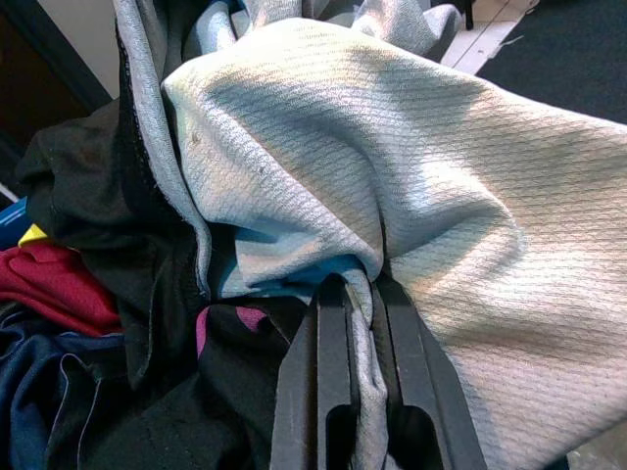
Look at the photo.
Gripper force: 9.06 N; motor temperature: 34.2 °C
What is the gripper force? The gripper force is 9.06 N.
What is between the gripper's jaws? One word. Fabric
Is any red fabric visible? Yes, at the left.
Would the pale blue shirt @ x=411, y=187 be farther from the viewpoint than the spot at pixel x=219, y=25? no
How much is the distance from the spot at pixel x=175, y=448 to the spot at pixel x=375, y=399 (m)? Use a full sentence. The distance separating the spot at pixel x=175, y=448 and the spot at pixel x=375, y=399 is roughly 0.059 meters.
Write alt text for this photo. A dark gripper pinches a pale, textured piece of fabric above a pile of clothes.
